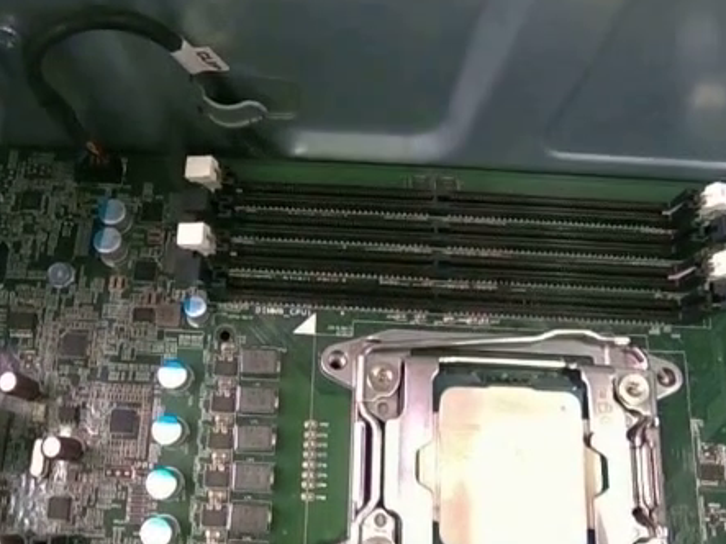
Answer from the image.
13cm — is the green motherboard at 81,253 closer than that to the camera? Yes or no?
No
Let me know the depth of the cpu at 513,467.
17.1cm
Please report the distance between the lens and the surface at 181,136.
19.4cm
